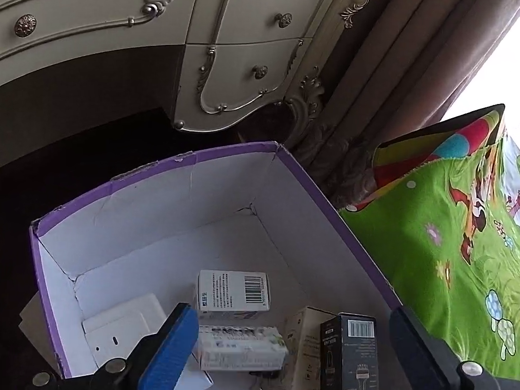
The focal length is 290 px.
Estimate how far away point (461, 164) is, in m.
0.316
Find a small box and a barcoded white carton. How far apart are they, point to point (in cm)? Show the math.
Small box: at (298, 384), depth ≈ 23.2 cm
Barcoded white carton: at (227, 294), depth ≈ 26.2 cm
Gap in the image plane ≈ 10.1 cm
Depth gap = 26.2 − 23.2 = 3.0 cm
Straight-line distance = √(gap in the image plane² + depth gap²) = √(10.1² + 3.0²) = 10.5 cm
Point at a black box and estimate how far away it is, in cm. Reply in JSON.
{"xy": [348, 337], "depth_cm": 23.0}
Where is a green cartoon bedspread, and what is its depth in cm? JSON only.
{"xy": [469, 239], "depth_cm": 35.1}
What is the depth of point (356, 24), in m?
0.493
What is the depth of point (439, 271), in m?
0.252
